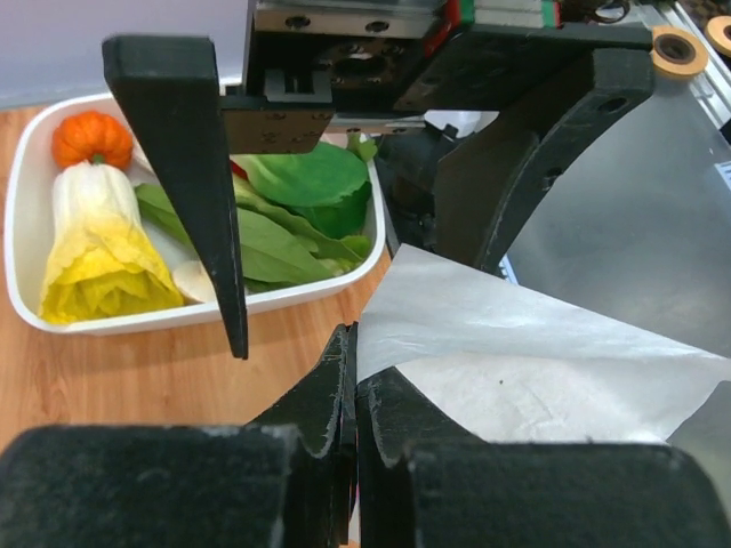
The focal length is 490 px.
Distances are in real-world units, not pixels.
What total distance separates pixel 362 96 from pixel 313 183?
0.32m

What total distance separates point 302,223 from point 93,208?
7.93 inches

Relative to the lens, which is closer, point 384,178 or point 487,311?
point 487,311

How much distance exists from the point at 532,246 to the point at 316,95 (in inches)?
19.17

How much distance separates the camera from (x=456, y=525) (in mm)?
31

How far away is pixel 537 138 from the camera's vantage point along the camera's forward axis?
0.494 ft

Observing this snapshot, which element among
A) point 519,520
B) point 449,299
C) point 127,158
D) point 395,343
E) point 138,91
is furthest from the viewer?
point 127,158

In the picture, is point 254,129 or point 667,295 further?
point 667,295

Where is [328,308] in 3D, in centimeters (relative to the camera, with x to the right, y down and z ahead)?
(-4.1, 3.8, 53.8)

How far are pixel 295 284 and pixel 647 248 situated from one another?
0.43 m

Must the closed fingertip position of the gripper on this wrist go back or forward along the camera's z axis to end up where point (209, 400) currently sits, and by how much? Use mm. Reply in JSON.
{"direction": "forward", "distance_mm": 336}

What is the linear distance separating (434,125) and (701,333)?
0.39 m

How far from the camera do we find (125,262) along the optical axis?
422 mm

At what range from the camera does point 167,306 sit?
1.537 feet

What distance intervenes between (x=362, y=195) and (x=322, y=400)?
1.400 feet

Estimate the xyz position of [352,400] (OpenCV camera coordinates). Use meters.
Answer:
(-0.003, 0.024, 0.093)

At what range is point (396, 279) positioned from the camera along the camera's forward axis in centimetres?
16.6

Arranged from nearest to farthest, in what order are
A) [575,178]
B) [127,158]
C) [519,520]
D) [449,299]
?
[519,520] < [449,299] < [127,158] < [575,178]

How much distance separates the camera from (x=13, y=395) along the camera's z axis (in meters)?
0.47

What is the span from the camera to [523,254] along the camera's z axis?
1.919ft

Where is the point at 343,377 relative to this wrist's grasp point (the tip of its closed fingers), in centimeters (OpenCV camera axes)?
(-0.2, 0.2, -4.8)

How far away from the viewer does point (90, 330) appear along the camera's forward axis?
16.95 inches

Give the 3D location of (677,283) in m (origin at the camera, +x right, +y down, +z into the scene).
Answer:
(0.371, 0.012, 0.586)

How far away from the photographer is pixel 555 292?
0.57 meters

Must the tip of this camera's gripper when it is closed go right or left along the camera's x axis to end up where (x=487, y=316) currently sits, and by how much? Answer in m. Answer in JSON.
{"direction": "right", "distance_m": 0.040}

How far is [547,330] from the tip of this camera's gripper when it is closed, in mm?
57

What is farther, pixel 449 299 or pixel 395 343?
pixel 449 299
